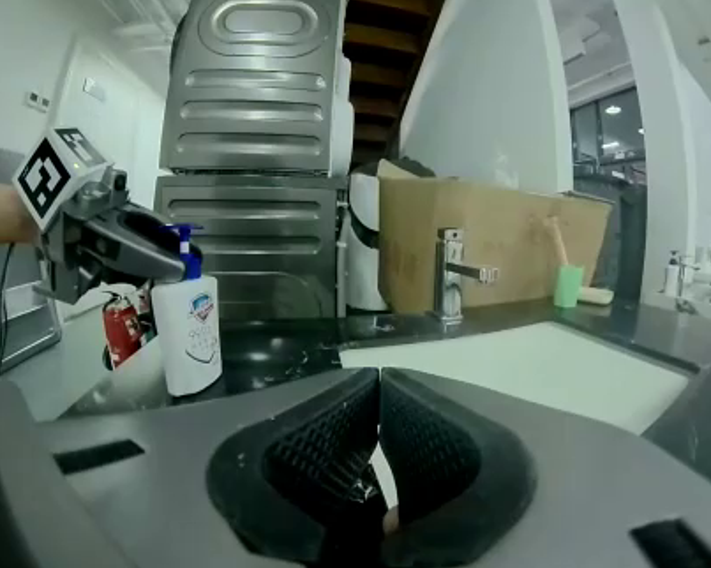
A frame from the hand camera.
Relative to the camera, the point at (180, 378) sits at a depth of 24.9 cm.
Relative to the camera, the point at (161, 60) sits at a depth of 212.2 cm.
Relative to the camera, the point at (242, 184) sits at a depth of 64.8 cm.
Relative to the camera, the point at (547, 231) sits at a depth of 50.4 cm.
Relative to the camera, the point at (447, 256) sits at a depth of 46.3 cm.
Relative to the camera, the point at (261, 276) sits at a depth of 71.8 cm.
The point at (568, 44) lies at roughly 183.2 cm from the camera.
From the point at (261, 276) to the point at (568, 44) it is 414.6 cm.
